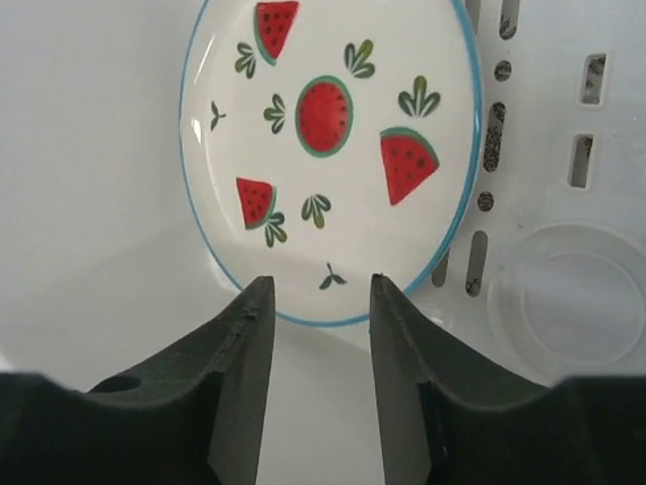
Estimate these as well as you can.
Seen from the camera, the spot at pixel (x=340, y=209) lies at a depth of 27 centimeters.
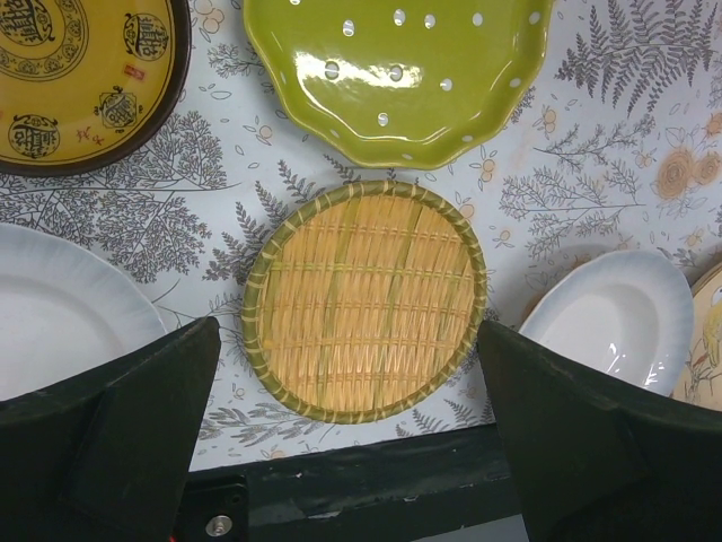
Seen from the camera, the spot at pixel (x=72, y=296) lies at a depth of 24 centimeters.
